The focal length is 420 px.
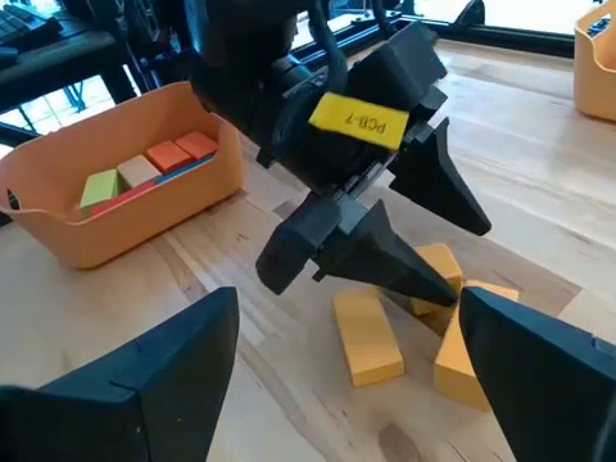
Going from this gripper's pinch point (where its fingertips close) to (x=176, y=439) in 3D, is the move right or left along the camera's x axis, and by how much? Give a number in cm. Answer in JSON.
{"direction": "left", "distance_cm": 3.5}

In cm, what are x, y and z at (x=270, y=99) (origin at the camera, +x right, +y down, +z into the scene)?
(-2.1, -7.3, 23.4)

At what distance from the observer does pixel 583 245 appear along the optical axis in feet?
0.918

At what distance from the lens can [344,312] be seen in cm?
25.9

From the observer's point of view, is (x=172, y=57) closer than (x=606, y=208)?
No

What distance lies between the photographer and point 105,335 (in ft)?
0.997

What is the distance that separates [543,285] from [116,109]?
16.30 inches

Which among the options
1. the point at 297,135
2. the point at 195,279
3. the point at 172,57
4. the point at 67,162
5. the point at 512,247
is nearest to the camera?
the point at 297,135

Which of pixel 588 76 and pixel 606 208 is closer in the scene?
pixel 606 208

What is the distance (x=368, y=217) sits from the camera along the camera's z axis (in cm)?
20.9

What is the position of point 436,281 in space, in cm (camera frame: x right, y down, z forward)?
(7.0, 2.8, 22.6)

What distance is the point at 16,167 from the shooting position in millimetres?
386

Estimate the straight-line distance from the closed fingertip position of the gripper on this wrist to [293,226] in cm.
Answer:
8.6

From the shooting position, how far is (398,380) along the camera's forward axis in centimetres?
23.5

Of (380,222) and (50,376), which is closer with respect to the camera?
(380,222)

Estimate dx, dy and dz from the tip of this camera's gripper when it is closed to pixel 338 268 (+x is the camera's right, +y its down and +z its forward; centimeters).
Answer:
(0.4, 0.2, 12.0)

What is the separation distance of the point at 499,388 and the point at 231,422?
18.6cm

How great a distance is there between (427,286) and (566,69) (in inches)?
15.81

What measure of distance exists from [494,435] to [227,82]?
22.9 centimetres

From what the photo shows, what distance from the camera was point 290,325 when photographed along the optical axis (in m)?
0.279

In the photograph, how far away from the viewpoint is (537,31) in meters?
0.527

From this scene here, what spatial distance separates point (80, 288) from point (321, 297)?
0.208 meters

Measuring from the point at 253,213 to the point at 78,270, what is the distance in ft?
0.526

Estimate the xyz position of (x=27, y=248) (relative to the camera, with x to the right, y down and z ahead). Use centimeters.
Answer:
(-27.4, 1.7, 41.1)

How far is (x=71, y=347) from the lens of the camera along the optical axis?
0.994 ft

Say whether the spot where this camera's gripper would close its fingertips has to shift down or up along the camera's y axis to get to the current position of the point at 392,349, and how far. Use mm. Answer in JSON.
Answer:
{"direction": "down", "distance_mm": 47}

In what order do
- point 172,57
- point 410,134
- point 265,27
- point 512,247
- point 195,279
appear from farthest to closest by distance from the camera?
1. point 172,57
2. point 195,279
3. point 512,247
4. point 410,134
5. point 265,27
